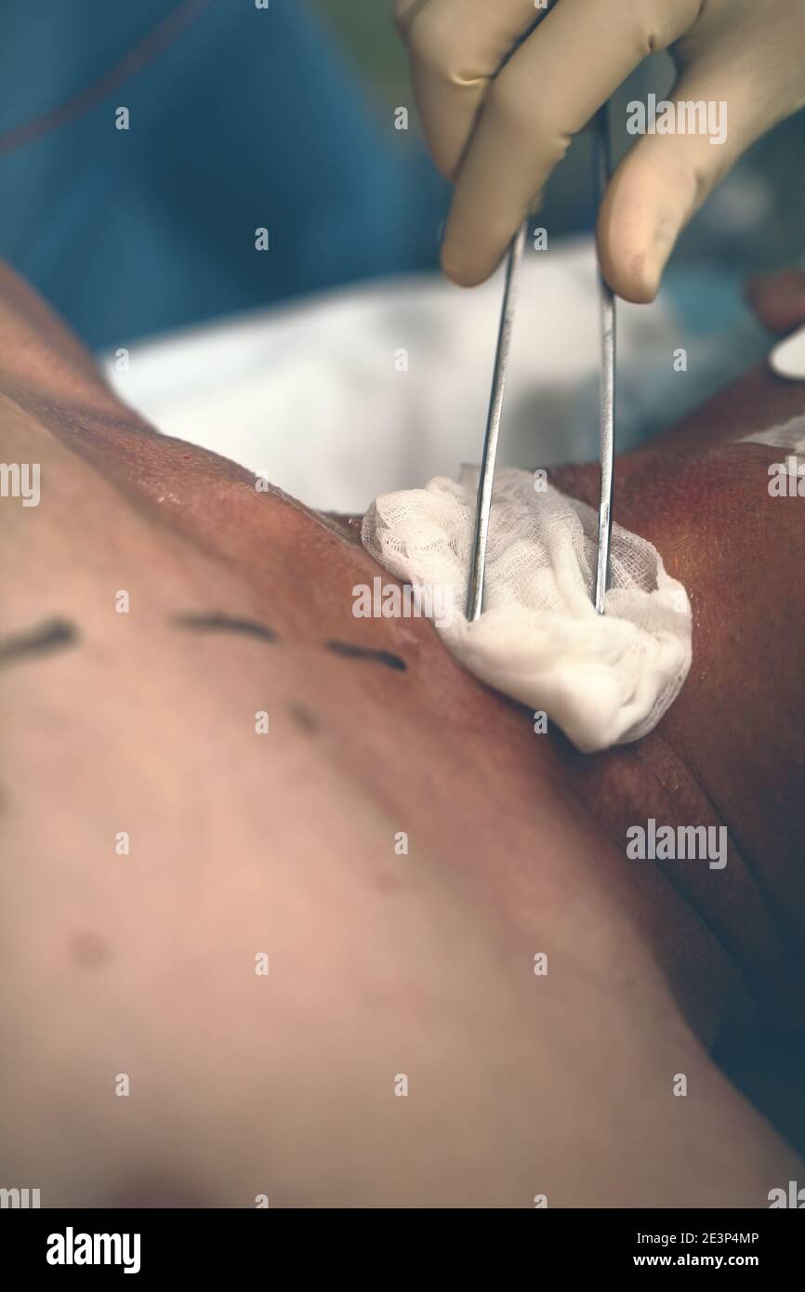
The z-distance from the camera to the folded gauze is 37.1 cm.
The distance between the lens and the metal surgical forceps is 40.0 cm.
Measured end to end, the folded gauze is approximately 8.7 cm.
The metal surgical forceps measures 3.2 cm across.
